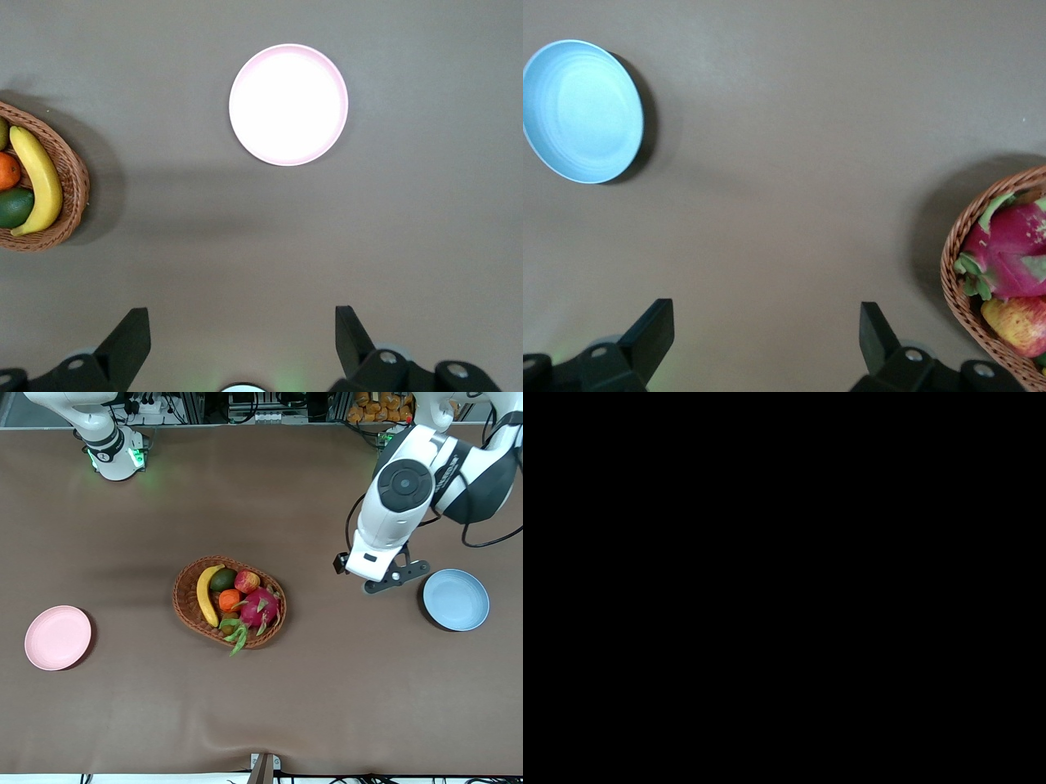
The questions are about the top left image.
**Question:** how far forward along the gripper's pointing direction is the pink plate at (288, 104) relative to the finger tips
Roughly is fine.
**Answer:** roughly 40 centimeters

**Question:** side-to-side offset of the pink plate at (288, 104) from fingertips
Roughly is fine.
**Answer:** 6 centimeters right

